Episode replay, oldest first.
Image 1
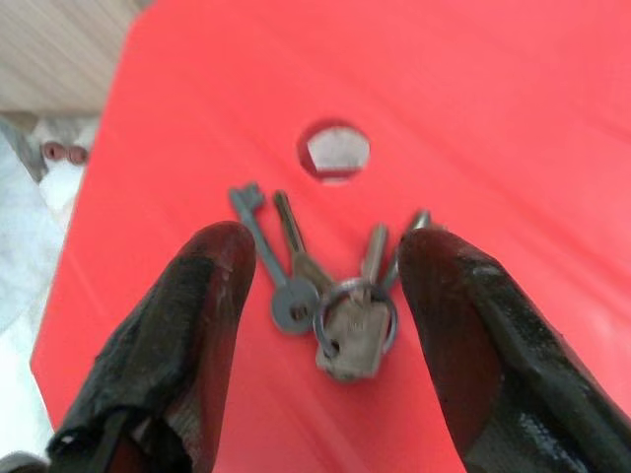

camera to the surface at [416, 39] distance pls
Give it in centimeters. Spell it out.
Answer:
sixteen centimetres
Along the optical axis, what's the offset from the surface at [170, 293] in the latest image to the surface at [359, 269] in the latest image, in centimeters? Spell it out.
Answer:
seven centimetres
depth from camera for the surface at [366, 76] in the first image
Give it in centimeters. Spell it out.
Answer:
sixteen centimetres
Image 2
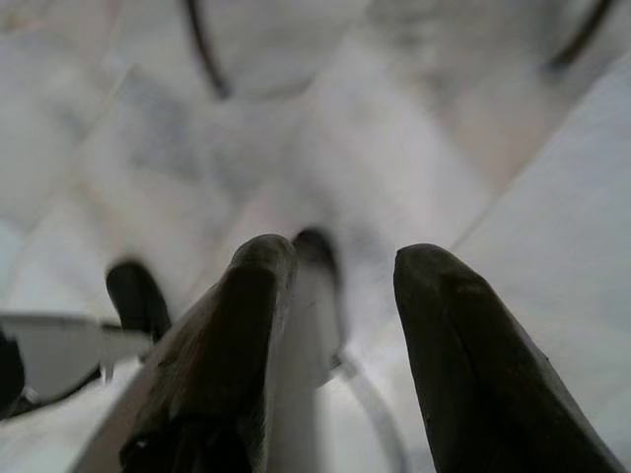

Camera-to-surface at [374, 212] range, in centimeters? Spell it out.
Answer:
fifty-eight centimetres
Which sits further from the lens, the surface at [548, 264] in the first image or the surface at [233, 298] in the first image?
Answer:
the surface at [548, 264] in the first image
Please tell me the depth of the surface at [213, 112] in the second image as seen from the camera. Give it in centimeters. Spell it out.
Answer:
fifty-eight centimetres
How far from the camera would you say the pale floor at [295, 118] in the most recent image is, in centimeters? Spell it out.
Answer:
fifty-five centimetres
